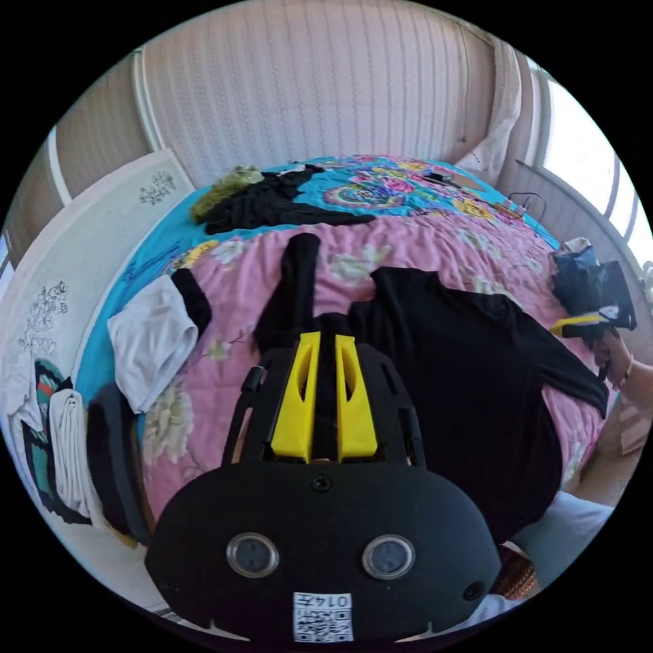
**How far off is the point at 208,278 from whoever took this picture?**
21.7 inches

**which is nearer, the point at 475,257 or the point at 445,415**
The point at 445,415

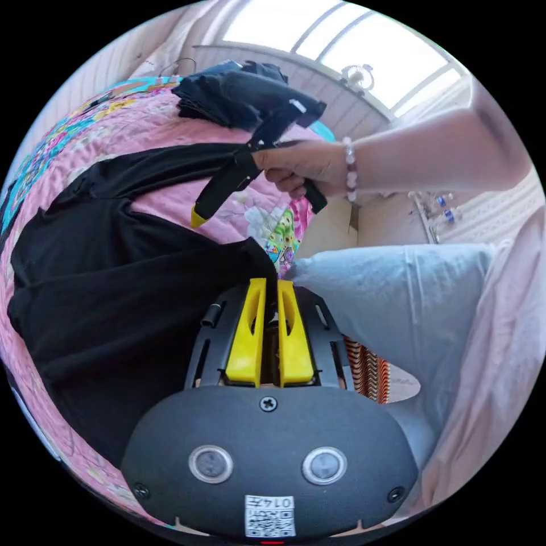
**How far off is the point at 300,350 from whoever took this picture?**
2.8 inches

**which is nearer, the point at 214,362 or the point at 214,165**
The point at 214,362

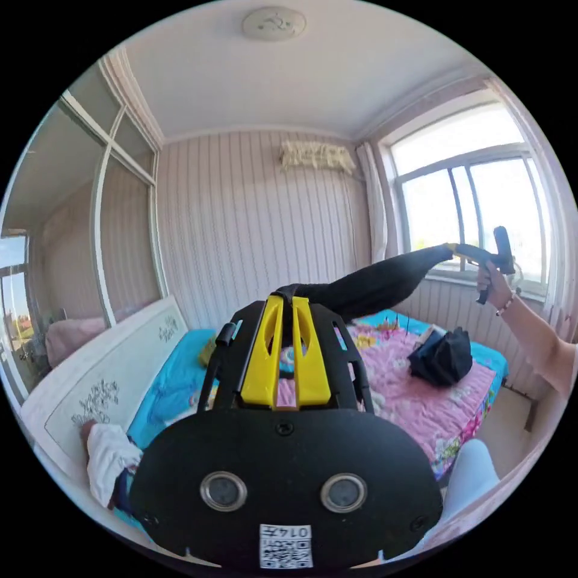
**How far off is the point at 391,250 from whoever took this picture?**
107.3 inches

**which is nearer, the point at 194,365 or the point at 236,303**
The point at 194,365

